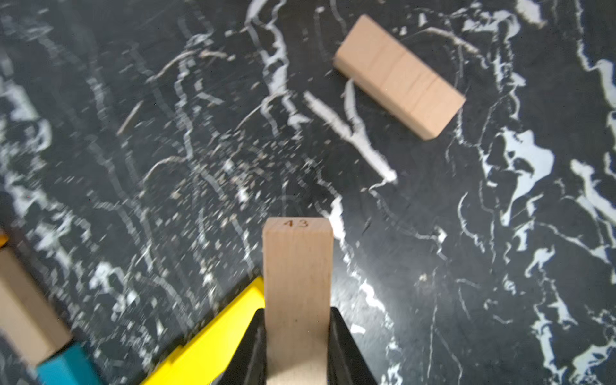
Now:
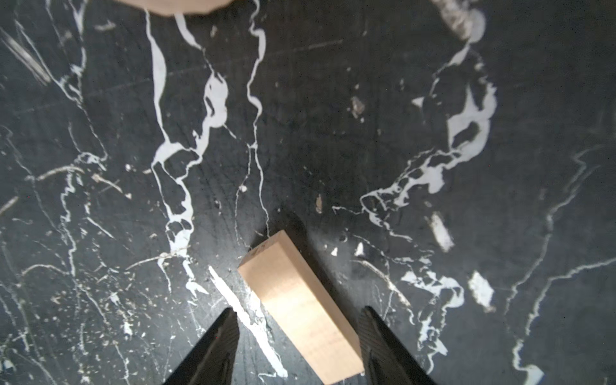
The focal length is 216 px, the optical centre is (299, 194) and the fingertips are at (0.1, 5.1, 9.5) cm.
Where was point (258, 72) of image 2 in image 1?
out of view
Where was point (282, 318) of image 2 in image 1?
[385, 81]
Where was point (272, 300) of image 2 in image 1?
[371, 66]
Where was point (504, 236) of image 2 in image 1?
out of view
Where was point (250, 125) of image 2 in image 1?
out of view
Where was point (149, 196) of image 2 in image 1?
[247, 51]
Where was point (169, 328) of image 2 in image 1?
[280, 175]
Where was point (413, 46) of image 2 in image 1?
out of view
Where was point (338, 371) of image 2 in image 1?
[443, 114]
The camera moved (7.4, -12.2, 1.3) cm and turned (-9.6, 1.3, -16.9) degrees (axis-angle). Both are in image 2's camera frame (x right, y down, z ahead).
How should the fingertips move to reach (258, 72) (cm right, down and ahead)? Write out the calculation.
Match in image 1: out of view, so can't triangulate
Depth ≈ 9.3 cm
Right of the camera ≈ -1.8 cm
Down from the camera ≈ -4.9 cm
From the fingertips = (right, down, depth) - fingertips = (-1.8, -4.9, 9.3) - (0.1, 5.1, 9.5) = (-1.9, -10.0, -0.2) cm
Between the fingers? no
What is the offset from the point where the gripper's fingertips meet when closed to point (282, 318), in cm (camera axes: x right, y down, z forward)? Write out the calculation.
Match in image 1: (385, 81)
Lens distortion: small
With the camera's turn undone = (385, 81) rotated by (9.6, -1.3, 16.9) degrees = (425, 66)
Parallax in y = 66 - 318 = -252 px
Pixels from centre = 66 - 194 = -128 px
Depth = (focal length × move down - pixels from centre × move ahead) / parallax = (216 × (-12.2) - (-128) × 1.3) / (-252) = (-2635.2 - (-166.4)) / (-252) = -2468.8 / (-252) = 9.8 cm
Right of the camera ≈ -0.7 cm
Down from the camera ≈ 5.2 cm
From the fingertips = (right, down, depth) - fingertips = (-0.7, 5.2, 9.8) - (0.1, 5.1, 9.5) = (-0.8, 0.1, 0.3) cm
Between the fingers? yes
